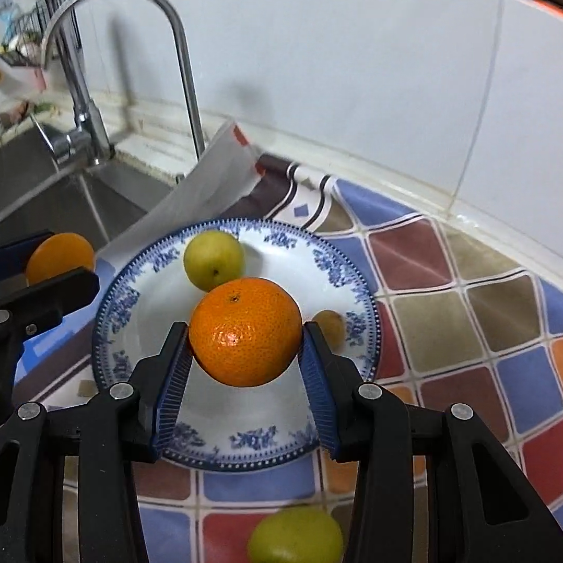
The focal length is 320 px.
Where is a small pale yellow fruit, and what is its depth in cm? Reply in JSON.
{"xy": [331, 323], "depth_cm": 20.9}
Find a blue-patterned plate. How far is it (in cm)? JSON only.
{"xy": [227, 429], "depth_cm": 17.8}
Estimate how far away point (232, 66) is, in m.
0.316
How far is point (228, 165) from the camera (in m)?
0.312
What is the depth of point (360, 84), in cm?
23.9
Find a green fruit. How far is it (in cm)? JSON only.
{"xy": [212, 259], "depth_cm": 23.6}
